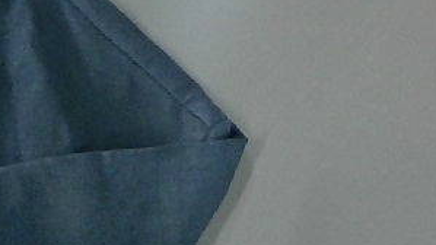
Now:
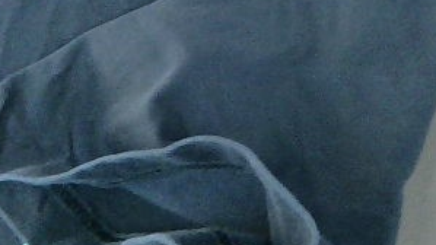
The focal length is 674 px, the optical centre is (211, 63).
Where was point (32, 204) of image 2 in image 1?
out of view
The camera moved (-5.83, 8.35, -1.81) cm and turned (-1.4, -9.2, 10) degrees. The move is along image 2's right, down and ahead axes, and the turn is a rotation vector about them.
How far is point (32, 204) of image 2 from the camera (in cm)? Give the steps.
Match in image 1: out of view, so can't triangulate
Estimated depth ≈ 24.4 cm
